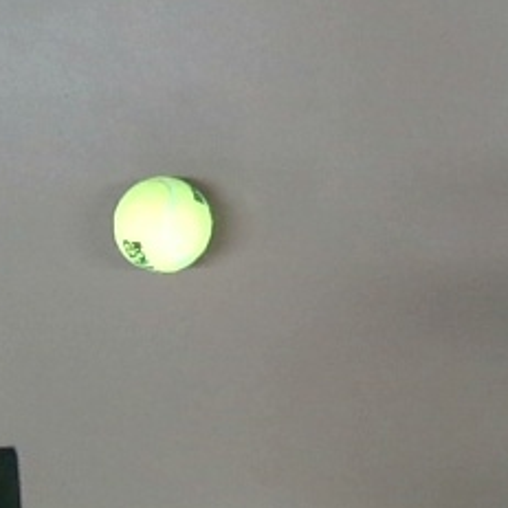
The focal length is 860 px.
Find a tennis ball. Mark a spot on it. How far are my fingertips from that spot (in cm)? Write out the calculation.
Where the fingertips would meet: at (270, 501), depth ≈ 16.4 cm
Tennis ball: at (163, 212), depth ≈ 58.1 cm
Forward = object depth - fingertip depth = 58.1 - 16.4 = 41.7 cm
Right of the fingertips ≈ -9.8 cm
Down from the fingertips ≈ -4.0 cm
Distance = √(forward² + right² + down²) = √(41.7² + (-9.8)² + (-4.0)²) = 43.0 cm
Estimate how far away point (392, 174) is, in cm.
63.5
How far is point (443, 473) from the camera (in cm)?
65.8
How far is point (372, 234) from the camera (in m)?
0.639
